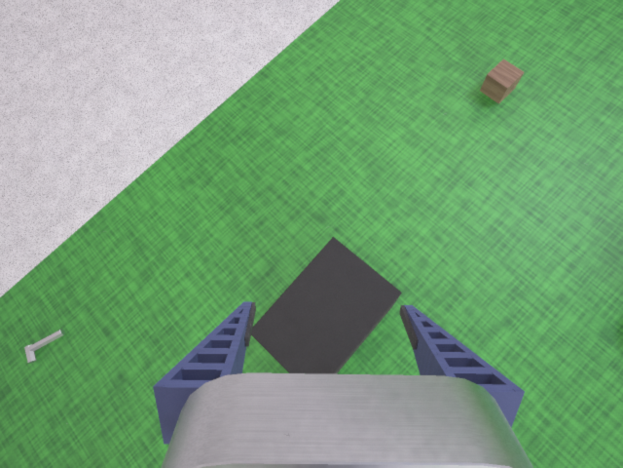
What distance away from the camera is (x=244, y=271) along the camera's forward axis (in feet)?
1.166

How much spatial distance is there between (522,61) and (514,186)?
0.140 m

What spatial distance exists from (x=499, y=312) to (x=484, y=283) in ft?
0.088

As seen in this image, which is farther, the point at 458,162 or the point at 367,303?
the point at 458,162

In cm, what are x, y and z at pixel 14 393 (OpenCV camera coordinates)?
(-27.9, 14.9, 35.0)

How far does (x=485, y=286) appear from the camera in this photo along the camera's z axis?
1.059ft

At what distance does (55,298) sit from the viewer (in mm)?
373

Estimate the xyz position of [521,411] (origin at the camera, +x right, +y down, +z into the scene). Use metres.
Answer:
(0.164, 0.139, 0.292)

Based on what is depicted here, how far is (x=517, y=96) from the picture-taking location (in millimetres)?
372

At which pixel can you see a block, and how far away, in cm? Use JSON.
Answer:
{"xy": [501, 81], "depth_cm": 35.2}

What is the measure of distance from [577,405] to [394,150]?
0.261 metres

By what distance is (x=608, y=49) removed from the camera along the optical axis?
37.4 centimetres

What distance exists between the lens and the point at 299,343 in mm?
239

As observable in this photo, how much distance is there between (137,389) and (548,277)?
37.3cm

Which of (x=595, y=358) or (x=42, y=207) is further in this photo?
(x=42, y=207)

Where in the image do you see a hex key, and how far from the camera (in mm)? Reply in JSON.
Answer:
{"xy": [40, 344], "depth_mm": 354}

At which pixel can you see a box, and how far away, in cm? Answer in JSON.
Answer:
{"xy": [325, 312], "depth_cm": 24.3}

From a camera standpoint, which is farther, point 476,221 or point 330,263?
point 476,221

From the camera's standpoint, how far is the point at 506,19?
15.75 inches

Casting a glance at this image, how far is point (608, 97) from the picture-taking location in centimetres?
35.9
